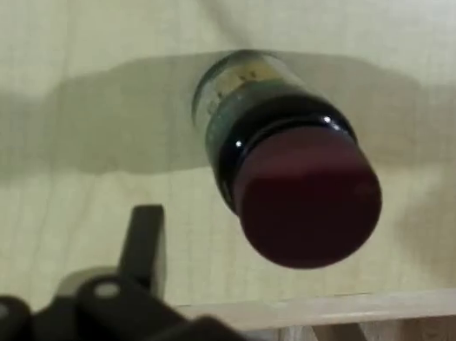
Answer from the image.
> Before I do anything, I need to know how wide the reddish-dark cap @ (307, 198) is. Measure in centimetres. Leave out the unit.
4.0
> distance from the bottle @ (292, 167) to the reddish-dark cap @ (307, 198)? Measure in centimetres. Leave out the unit.
1.0
> Can you tell how far the bottle @ (292, 167) is from the camera? Measure in centimetres. Leave out the unit.
17.4
